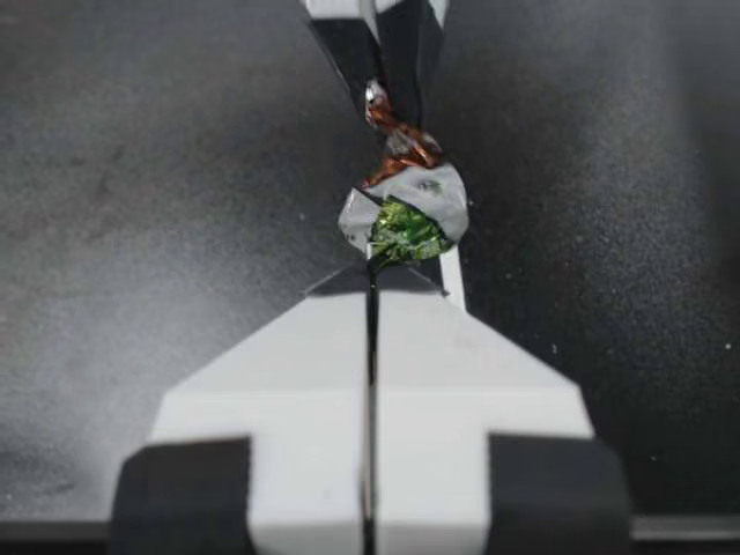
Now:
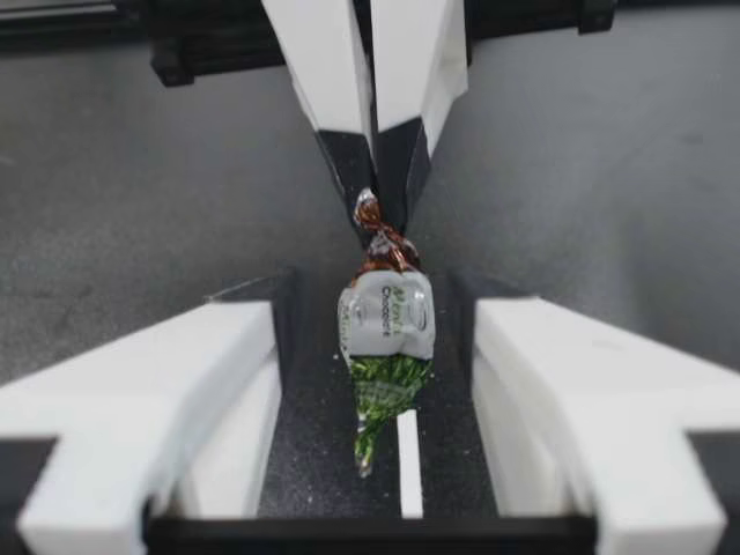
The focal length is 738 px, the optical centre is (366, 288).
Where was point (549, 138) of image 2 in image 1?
out of view
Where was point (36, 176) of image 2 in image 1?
[44, 34]
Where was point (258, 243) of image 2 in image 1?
[279, 80]
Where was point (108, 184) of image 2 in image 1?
[117, 33]
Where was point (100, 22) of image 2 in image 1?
out of view
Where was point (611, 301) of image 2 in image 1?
[654, 100]
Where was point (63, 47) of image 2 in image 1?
out of view
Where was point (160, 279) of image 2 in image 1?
[187, 131]
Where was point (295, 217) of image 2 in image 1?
[314, 46]
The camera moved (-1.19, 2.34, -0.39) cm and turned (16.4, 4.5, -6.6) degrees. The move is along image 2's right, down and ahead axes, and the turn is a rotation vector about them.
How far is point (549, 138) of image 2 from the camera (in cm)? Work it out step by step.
Same point in image 1: out of view, so can't triangulate
Estimated depth ~ 47.7 cm
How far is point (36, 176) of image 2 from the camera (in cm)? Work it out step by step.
Same point in image 1: (44, 34)
Lens distortion: small
Without the rotation = (44, 34) rotated by (-16.4, -4.5, 6.6) degrees = (14, 212)
Parallax in y = 212 - 176 = 36 px
Pixels from centre = 212 - 288 = -76 px
Depth = (focal length * move down - pixels from centre * move ahead) / parallax = (738 * 2.34 - (-76) * (-0.39)) / 36 = (1726.92 - 29.64) / 36 = 1697.28 / 36 = 47.1 cm
